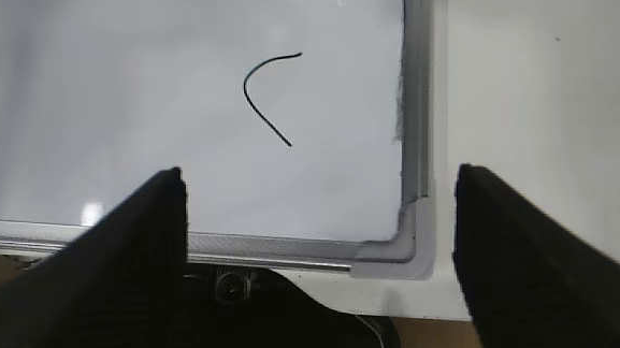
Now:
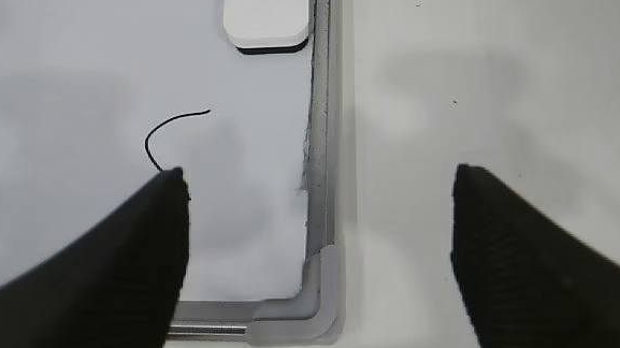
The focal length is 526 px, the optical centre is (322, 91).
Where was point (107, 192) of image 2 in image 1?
[217, 136]
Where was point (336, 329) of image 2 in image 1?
[430, 270]
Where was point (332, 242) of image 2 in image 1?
[426, 194]
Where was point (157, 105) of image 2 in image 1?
[251, 47]
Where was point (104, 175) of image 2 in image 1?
[212, 119]
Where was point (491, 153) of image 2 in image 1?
[591, 98]
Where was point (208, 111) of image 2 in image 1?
[300, 53]
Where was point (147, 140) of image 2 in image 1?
[245, 83]
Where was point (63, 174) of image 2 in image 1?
[176, 117]
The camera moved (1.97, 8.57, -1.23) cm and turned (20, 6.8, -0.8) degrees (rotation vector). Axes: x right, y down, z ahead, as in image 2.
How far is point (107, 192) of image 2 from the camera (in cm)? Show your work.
Same point in image 1: (217, 136)
Lens distortion: small
With the camera's turn undone = (217, 136) rotated by (-20, -6.8, 0.8) degrees = (133, 338)
Parallax in y = 338 - 192 = 146 px
Pixels from centre = 338 - 91 = 247 px
Depth = (focal length * move down - pixels from centre * move ahead) / parallax = (526 * 8.57 - 247 * (-1.23)) / 146 = (4507.82 - (-303.81)) / 146 = 4811.63 / 146 = 33.0 cm
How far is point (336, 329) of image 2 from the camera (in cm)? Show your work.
Same point in image 1: (430, 270)
Lens distortion: small
With the camera's turn undone = (430, 270) rotated by (-20, -6.8, 0.8) degrees = (377, 509)
Parallax in y = 509 - 329 = 180 px
Pixels from centre = 509 - 91 = 418 px
Depth = (focal length * move down - pixels from centre * move ahead) / parallax = (526 * 8.57 - 418 * (-1.23)) / 180 = (4507.82 - (-514.14)) / 180 = 5021.96 / 180 = 27.9 cm
